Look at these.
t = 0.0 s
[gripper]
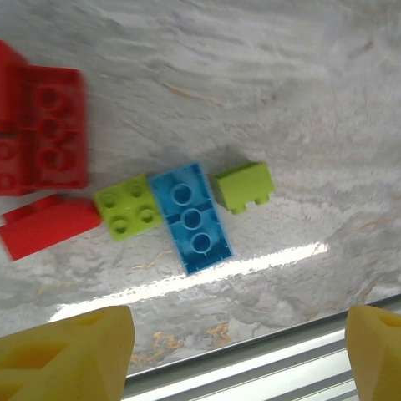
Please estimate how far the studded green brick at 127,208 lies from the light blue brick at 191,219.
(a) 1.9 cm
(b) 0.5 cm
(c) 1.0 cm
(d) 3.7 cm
(d)
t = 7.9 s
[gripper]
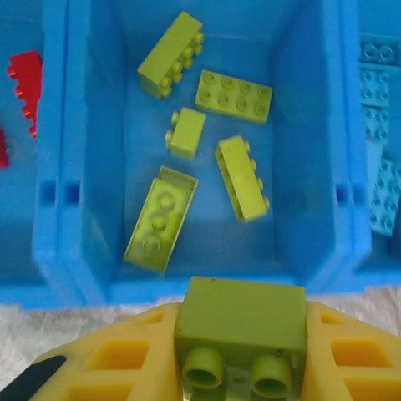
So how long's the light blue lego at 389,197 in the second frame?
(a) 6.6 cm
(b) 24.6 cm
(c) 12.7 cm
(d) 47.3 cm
(a)
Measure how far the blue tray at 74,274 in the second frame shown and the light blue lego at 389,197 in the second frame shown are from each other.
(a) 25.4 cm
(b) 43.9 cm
(a)
